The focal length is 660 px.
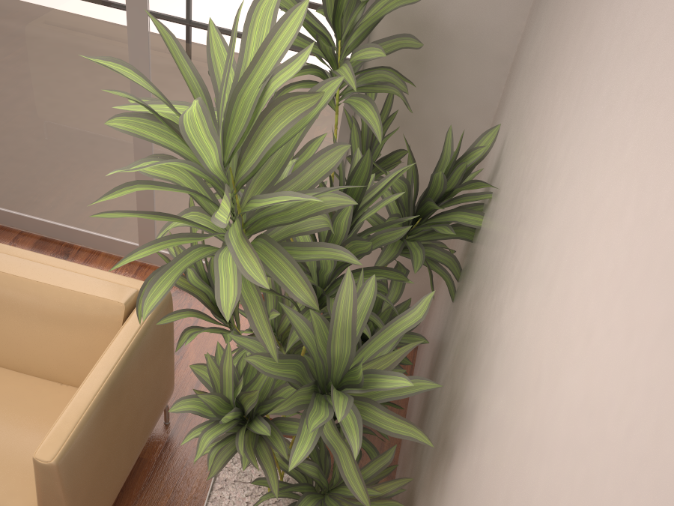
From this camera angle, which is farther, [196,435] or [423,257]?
[423,257]

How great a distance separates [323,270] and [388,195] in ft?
1.91

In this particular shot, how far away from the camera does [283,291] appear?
3.74 meters

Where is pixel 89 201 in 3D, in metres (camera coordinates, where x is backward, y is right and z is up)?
(-3.68, -1.36, 0.28)

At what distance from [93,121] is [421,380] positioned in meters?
2.40

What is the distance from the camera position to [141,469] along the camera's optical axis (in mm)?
2757

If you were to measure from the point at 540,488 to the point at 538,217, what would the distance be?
686 millimetres

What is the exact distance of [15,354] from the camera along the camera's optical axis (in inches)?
99.0

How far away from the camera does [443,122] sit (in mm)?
3015

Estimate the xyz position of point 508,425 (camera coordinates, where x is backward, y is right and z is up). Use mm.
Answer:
(-1176, 312, -312)

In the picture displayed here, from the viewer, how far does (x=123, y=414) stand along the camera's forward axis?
2.31 meters

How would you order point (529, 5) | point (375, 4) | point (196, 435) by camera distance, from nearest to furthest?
1. point (196, 435)
2. point (375, 4)
3. point (529, 5)

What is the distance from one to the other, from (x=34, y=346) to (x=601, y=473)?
2.28 m

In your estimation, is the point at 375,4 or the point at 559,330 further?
the point at 375,4

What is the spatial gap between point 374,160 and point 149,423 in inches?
55.5

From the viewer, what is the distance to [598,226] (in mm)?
993

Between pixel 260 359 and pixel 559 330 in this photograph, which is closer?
pixel 559 330

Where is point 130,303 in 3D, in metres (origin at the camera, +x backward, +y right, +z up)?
(-2.41, -0.76, -0.19)

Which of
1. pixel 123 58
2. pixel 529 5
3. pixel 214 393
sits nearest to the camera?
pixel 214 393

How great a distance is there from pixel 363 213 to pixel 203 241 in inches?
20.6

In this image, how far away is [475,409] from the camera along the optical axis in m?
1.52

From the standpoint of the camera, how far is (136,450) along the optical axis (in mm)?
2550

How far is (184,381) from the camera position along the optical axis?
126 inches
